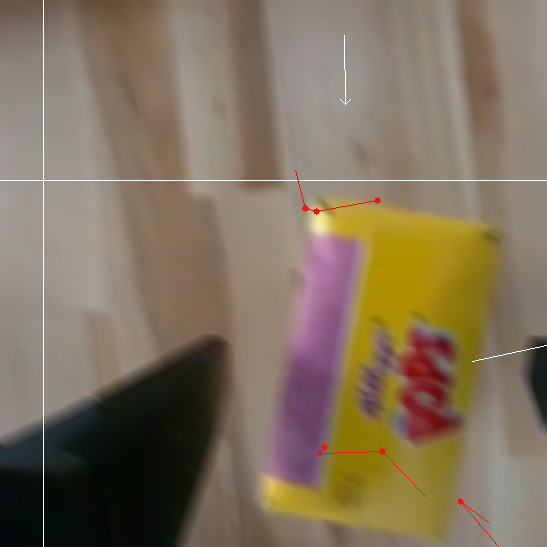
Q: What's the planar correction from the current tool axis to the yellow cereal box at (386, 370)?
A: 0.1 in to the right, 0.3 in down
